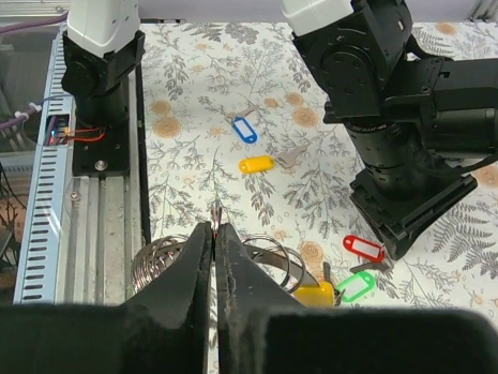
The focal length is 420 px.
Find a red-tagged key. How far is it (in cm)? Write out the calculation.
Pixel: (358, 245)
Endpoints: (343, 240), (383, 256)
Size in pixels = sqrt((383 - 343)^2 + (256 - 240)^2) = 43 px
Real size ≈ 4.9 cm
Distance from the camera = focal length * real size / size in pixels = 420 * 4.9 / 43 = 47.9 cm
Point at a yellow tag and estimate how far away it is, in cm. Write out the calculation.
Pixel: (251, 165)
Endpoints: (239, 168), (274, 161)
Size in pixels = sqrt((274 - 239)^2 + (168 - 161)^2) = 36 px
Real size ≈ 4.8 cm
Distance from the camera = focal length * real size / size in pixels = 420 * 4.8 / 36 = 56.0 cm
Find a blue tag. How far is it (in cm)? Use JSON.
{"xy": [243, 130], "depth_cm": 58.3}
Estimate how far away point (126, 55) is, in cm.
47.6
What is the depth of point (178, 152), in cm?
55.2
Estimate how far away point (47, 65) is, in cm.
64.9
